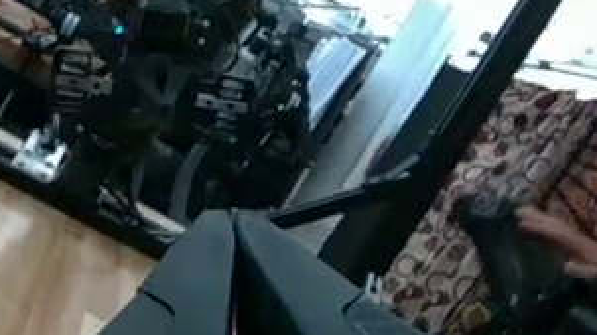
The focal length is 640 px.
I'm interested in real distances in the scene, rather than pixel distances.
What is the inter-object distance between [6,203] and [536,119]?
131.61 inches

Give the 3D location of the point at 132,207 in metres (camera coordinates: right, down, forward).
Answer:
(-0.203, 0.050, 0.765)

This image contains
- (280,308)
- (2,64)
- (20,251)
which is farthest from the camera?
(2,64)

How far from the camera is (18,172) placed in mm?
701

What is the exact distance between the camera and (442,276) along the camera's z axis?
3.50 metres

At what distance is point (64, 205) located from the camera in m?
0.72

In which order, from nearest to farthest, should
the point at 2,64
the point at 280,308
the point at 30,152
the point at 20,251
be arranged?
1. the point at 280,308
2. the point at 20,251
3. the point at 30,152
4. the point at 2,64

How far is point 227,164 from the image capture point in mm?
2108

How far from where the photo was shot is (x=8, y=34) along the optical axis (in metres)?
1.66

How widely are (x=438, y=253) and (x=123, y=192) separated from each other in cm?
311.0

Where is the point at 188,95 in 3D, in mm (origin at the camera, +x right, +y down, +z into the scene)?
(-100, -65, 565)

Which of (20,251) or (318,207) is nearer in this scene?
(20,251)

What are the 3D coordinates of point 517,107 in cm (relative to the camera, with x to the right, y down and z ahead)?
(116.9, -33.6, 375.4)

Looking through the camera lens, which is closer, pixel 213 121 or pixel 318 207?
pixel 213 121

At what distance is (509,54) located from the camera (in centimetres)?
80.6

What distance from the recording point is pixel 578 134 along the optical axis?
3.07 metres

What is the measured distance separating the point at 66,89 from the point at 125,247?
0.829 ft

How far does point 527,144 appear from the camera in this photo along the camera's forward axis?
352.0 cm

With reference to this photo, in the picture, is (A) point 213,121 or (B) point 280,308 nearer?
(B) point 280,308

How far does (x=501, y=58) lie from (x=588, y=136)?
96.10 inches

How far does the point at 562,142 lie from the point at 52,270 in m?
2.92

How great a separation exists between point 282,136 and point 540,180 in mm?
1493

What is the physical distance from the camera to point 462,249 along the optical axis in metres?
3.52
